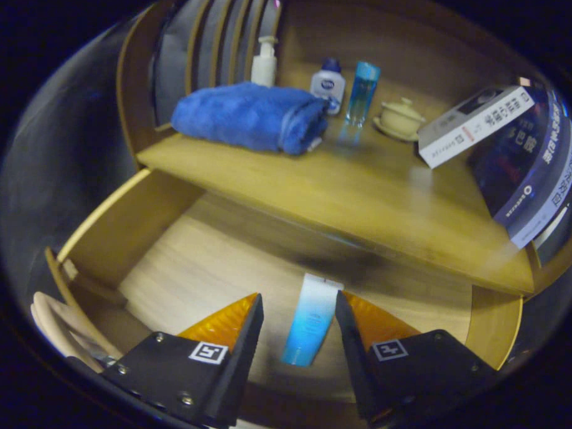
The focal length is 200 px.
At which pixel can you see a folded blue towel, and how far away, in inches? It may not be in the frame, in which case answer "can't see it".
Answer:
(250,117), 6.4 inches
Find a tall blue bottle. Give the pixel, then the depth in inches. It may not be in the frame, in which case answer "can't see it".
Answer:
(361,93), 9.9 inches
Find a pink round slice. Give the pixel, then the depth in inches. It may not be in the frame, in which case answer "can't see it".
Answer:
can't see it
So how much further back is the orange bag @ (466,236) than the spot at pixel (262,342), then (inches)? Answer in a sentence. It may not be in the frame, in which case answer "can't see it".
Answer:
can't see it
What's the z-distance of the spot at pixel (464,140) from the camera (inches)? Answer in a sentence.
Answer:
Looking through the camera, the spot at pixel (464,140) is about 6.5 inches away.
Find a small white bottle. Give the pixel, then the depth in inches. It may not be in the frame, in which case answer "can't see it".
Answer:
(328,83), 10.5 inches
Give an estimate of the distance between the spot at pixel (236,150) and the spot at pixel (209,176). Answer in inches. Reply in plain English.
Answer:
Straight-line distance, the spot at pixel (236,150) to the spot at pixel (209,176): 2.0 inches.
